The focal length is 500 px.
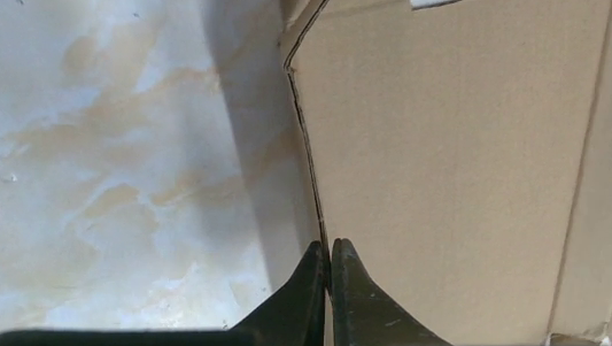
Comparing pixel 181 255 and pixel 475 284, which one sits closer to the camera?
pixel 181 255

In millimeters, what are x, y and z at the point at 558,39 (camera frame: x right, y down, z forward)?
(93, -49, 179)

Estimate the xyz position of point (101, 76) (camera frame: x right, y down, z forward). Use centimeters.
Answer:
(-4.9, -2.3, 12.2)

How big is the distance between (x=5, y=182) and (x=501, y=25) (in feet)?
0.509

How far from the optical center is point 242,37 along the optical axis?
0.131 metres

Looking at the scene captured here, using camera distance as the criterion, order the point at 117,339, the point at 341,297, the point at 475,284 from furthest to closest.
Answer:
the point at 475,284 → the point at 341,297 → the point at 117,339

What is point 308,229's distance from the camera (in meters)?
0.168

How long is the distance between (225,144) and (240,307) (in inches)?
2.40

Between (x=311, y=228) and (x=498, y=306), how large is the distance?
0.119 m

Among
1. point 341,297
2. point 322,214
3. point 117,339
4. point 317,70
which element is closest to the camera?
point 117,339

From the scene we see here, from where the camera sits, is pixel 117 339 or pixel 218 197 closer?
pixel 117 339

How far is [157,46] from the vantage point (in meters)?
0.124

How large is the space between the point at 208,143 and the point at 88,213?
1.44 inches

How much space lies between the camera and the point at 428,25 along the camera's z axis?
0.513 feet

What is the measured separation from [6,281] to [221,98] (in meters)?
0.074

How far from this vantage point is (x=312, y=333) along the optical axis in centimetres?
8.0

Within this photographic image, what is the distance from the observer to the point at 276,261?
16.9cm

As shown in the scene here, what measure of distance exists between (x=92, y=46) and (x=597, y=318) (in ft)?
0.857

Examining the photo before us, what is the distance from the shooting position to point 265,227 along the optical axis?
0.160 meters

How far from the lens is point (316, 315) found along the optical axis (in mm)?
91

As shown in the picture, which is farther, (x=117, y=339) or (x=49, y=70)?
(x=49, y=70)

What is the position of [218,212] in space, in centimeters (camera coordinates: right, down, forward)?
(-2.6, 1.2, 15.1)

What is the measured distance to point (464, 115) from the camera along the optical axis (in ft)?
0.581
